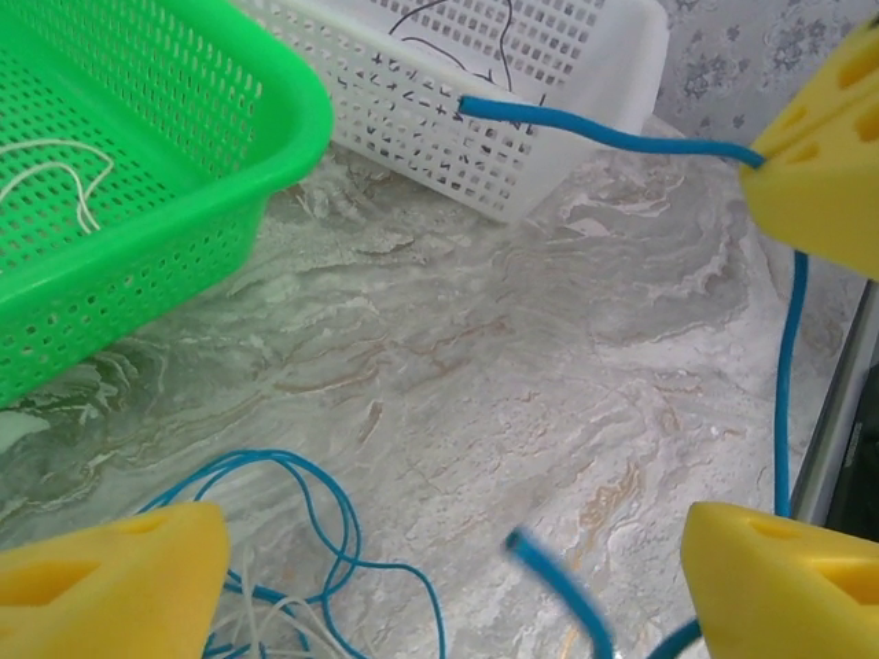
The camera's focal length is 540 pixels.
(1) Left or right: where is the green basket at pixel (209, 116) relative to the jaws?
Solution: Left
(2) if the hand moves 100 millimetres straight ahead, does it still fall short of the green basket
Solution: Yes
(3) How far above or below the gripper's pointing line does the green basket sit in the in-hand camera?
Solution: 52 millimetres up
